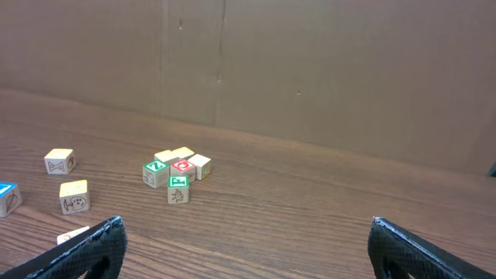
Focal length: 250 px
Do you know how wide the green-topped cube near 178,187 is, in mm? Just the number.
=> 30
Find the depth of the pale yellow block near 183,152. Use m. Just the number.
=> 0.462
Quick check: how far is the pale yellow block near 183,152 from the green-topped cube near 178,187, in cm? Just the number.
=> 10.5
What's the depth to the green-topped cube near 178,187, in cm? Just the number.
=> 37.0
